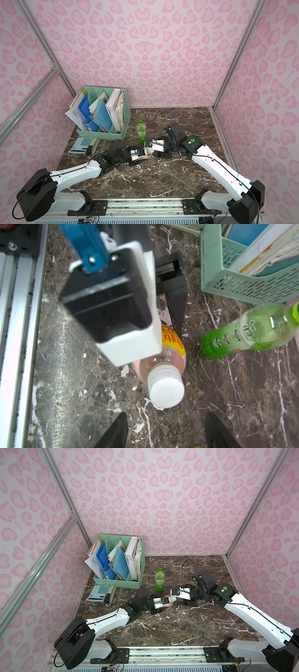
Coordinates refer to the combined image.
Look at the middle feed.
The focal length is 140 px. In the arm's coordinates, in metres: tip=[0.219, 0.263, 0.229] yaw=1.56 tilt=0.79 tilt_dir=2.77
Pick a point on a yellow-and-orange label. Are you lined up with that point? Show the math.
Yellow-and-orange label: pixel (172, 345)
Where the gripper would land, going straight down: (131, 393)
Offset right in the image: about 0.017 m
Offset up in the image: about 0.056 m
Image right, in the arm's axes = (cos(yaw), sin(yaw)) = (cos(1.56), sin(1.56)) = (0.011, 1.000)
Image up, in the arm's axes = (-sin(yaw), cos(yaw)) = (-1.000, 0.011)
Move = offset right * image right + offset up * image up = 0.017 * (0.011, 1.000) + 0.056 * (-1.000, 0.011) = (-0.056, 0.018) m
New position = tip + move = (0.219, 0.263) + (-0.056, 0.018) = (0.163, 0.281) m
Length of the move = sqrt((-0.056)^2 + 0.018^2) = 0.059 m
Lined up (within 0.02 m)? 0.059 >= 0.02, so no
